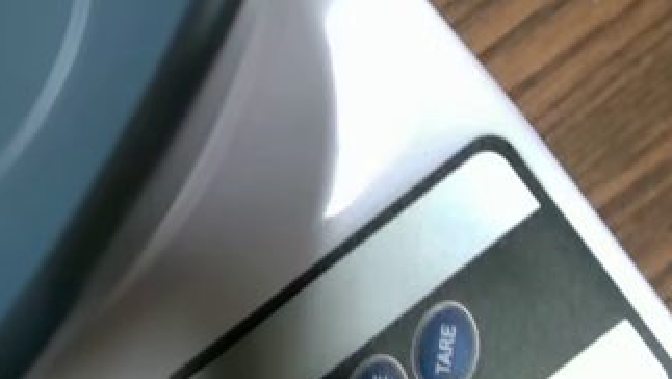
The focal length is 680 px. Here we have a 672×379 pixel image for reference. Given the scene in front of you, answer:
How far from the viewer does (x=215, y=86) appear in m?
0.11

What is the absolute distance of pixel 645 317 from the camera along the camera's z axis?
0.12 metres

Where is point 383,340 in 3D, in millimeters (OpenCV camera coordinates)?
(8, 25, 111)

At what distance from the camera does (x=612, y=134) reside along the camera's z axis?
0.446 feet

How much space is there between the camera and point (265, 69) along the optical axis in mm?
114

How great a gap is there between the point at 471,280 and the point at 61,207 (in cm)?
7.1

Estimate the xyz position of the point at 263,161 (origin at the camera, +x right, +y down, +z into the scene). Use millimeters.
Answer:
(-12, -5, 112)

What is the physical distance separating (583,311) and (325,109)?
54 mm

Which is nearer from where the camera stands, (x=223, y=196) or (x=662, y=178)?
(x=223, y=196)

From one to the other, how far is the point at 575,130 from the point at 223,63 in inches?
2.74

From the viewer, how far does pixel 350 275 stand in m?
0.11

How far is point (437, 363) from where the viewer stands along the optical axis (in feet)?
0.37

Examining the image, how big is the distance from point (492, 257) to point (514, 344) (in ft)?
0.05

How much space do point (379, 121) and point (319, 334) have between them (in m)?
0.04

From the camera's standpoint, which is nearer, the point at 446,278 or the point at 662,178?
the point at 446,278

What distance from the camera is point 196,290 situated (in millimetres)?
109

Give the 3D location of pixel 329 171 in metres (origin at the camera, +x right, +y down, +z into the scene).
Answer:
(-0.001, -0.003, 0.112)

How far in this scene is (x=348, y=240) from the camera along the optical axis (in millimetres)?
111

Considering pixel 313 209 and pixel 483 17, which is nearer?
pixel 313 209

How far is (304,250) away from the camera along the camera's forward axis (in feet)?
0.36

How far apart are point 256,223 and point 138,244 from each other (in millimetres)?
20
